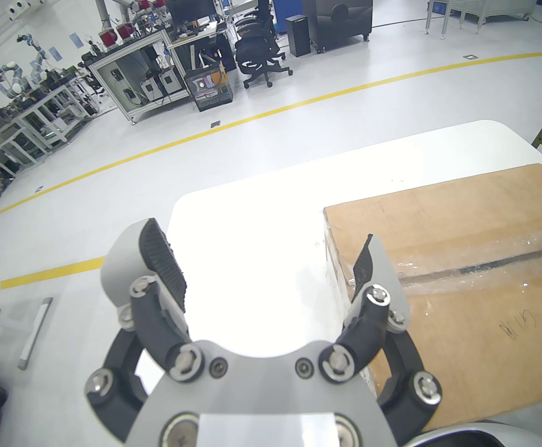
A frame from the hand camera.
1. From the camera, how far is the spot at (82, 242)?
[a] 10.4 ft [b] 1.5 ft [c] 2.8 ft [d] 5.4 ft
d
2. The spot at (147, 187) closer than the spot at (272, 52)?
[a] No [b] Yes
b
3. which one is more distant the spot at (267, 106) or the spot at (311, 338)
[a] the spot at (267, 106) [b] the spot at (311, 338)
a
